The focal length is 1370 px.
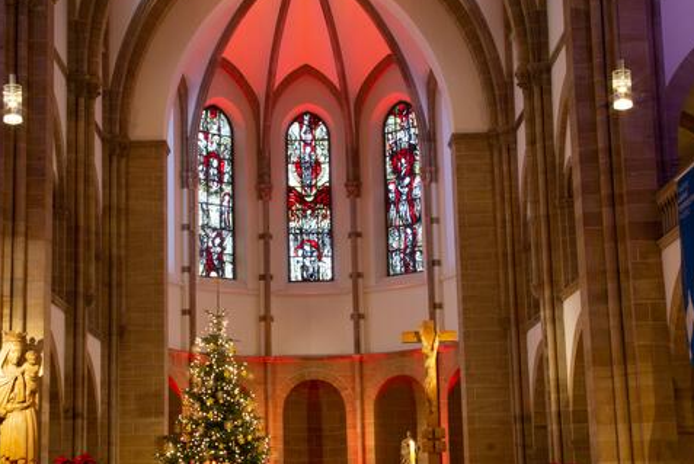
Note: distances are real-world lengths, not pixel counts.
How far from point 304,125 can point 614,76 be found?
2351cm

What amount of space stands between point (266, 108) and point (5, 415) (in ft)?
66.5

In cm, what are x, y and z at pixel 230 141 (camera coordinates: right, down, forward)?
(-337, -261, 3959)

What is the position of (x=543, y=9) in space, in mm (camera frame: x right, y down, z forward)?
(3983, -4515, 27872)

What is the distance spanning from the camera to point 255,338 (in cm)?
3839

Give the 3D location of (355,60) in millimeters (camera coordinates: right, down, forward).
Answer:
(246, -4862, 38782)

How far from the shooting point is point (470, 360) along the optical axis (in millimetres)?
32294

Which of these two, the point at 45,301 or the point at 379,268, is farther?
the point at 379,268

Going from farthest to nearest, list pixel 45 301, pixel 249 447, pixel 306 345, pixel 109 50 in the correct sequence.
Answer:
1. pixel 306 345
2. pixel 109 50
3. pixel 249 447
4. pixel 45 301

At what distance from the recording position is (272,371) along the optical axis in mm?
37960

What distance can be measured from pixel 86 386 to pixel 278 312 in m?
11.2

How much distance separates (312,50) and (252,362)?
9.02 metres

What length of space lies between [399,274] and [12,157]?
18408 mm

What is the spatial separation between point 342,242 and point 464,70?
8.29 metres

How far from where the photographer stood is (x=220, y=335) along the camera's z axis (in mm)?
27557

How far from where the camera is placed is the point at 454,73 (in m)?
33.1

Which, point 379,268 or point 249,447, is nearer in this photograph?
point 249,447

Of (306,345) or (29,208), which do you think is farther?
(306,345)

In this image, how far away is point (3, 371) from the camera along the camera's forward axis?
20.3 meters

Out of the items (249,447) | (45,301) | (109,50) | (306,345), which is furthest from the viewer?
(306,345)

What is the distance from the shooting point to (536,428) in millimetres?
30590

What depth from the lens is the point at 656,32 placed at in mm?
21973

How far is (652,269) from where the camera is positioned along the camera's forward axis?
823 inches
